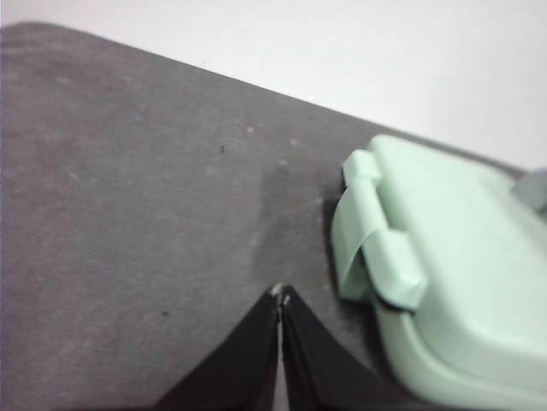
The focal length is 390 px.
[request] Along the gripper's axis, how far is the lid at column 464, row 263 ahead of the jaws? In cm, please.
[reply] Measured along the approach axis, the fingertips are short of the lid at column 464, row 263 by 11.3 cm.
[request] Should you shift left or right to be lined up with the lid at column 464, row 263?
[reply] Relative to the end effector, the lid at column 464, row 263 falls on the right.
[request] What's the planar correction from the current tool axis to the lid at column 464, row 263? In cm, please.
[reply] In the gripper's frame, pointing the fingers straight at the lid at column 464, row 263 calls for a shift of 11.6 cm to the right and 4.9 cm down.
